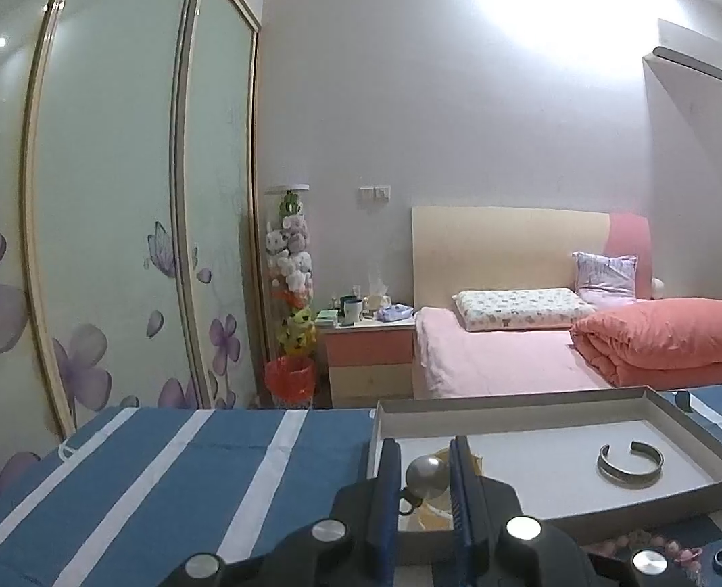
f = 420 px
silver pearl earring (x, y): (425, 475)
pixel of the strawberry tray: not in view
